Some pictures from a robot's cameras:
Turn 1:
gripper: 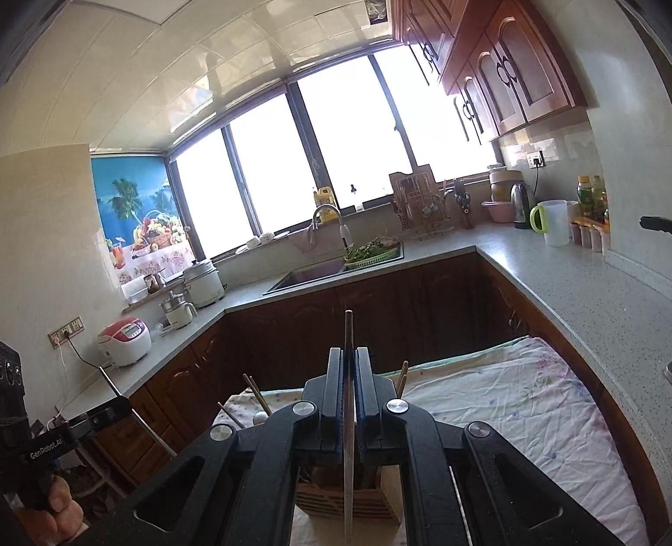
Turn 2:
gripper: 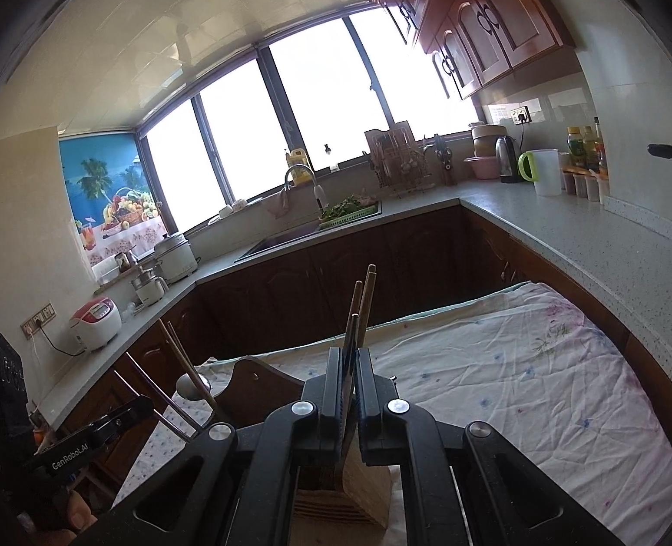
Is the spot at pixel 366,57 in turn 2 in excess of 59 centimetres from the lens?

yes

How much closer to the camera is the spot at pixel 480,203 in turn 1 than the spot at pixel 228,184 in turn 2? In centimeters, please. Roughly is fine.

49

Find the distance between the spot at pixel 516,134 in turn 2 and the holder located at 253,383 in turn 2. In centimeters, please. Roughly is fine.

164

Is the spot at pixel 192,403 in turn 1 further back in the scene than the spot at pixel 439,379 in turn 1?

yes

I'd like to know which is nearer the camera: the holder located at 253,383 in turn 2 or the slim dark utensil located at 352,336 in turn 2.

slim dark utensil

